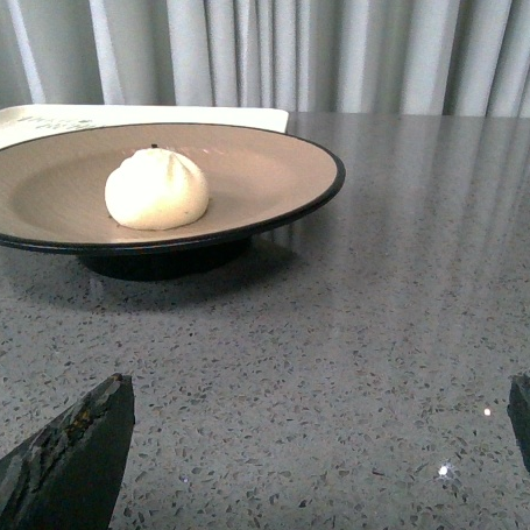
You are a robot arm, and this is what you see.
The arm's lateral step to align the jaws with the plate at (32, 195) is 15.4 cm left.
The axial distance from the jaws to the plate at (32, 195) is 19.0 cm.
